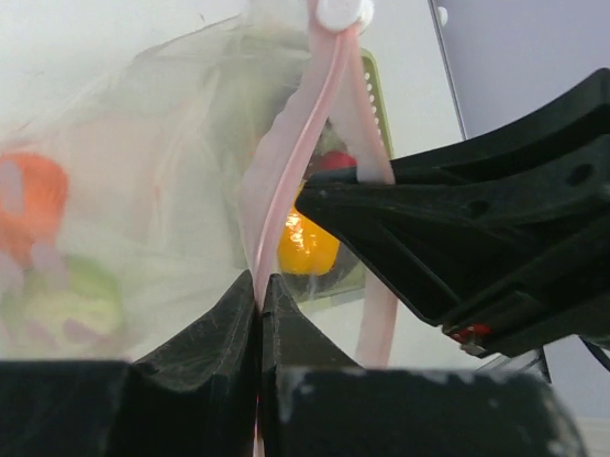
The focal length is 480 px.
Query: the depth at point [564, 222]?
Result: Approximately 5.6 in
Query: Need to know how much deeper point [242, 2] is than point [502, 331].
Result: Approximately 16.2 in
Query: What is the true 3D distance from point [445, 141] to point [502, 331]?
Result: Approximately 27.3 in
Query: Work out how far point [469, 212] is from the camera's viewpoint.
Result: Approximately 6.3 in
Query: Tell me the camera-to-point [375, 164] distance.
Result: Approximately 7.3 in
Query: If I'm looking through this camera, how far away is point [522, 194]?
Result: Approximately 5.8 in
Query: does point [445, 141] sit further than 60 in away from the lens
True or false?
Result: False
